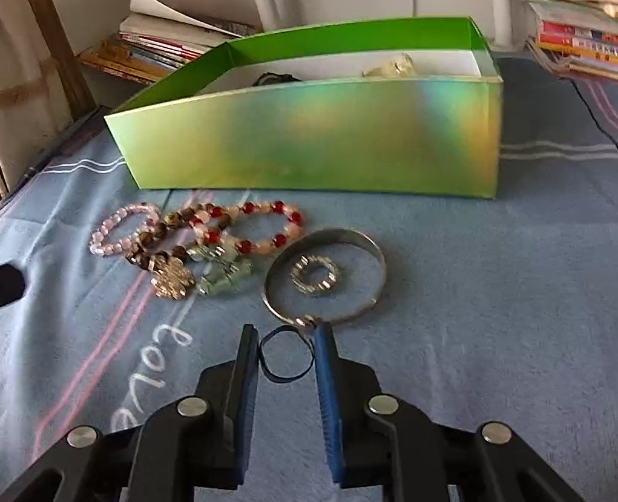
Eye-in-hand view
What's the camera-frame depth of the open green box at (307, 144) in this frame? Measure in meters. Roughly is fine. 0.21
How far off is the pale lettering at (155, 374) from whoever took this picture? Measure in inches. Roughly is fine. 6
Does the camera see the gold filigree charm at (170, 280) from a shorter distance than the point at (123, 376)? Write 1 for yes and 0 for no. 0
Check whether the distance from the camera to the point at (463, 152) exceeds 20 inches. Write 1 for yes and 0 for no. 0
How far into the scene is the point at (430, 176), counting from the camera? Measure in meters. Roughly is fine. 0.20
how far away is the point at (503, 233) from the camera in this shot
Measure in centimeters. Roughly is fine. 18
